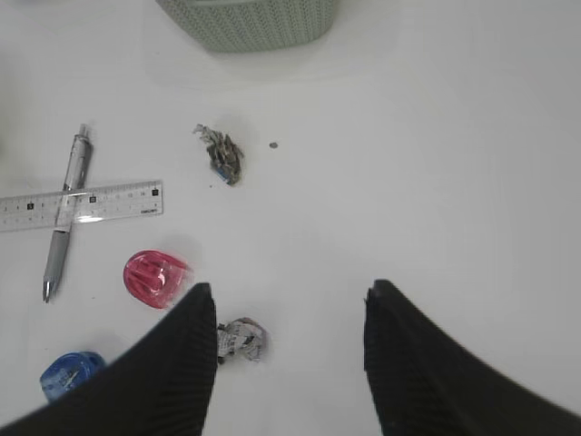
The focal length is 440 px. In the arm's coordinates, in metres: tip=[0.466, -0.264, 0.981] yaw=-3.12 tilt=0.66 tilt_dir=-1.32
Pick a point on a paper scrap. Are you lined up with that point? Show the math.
Paper scrap: pixel (241, 339)
Where the gripper would land, going straight down: (334, 296)
Gap right in the picture: about -0.059 m
Gap up in the picture: about -0.027 m
Picture right, in the arm's axes = (cos(yaw), sin(yaw)) = (cos(-3.12), sin(-3.12)) = (-1.000, -0.022)
Picture up, in the arm's axes = (-sin(yaw), cos(yaw)) = (0.022, -1.000)
Move = gap right * picture right + gap up * picture up = -0.059 * (-1.000, -0.022) + (-0.027) * (0.022, -1.000) = (0.058, 0.028) m
New position = tip + move = (0.466, -0.264) + (0.058, 0.028) = (0.524, -0.236) m
Distance to move = sqrt(0.058^2 + 0.028^2) = 0.064 m
Lined up (within 0.02 m)? 0.064 >= 0.02, so no
